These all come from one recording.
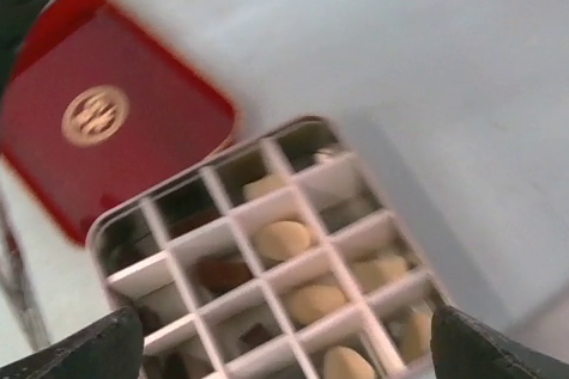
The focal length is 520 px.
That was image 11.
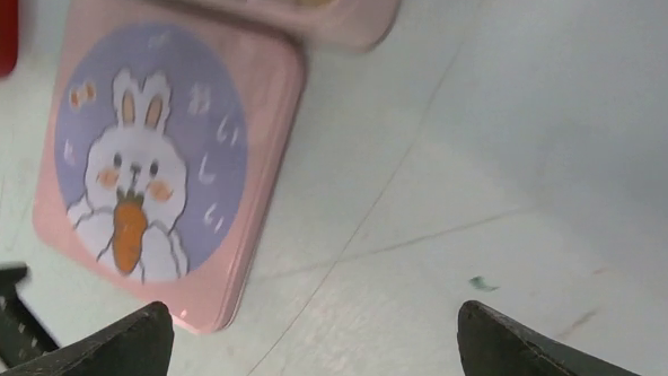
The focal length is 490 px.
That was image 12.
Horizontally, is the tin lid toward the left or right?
left
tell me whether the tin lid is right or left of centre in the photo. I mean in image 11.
left
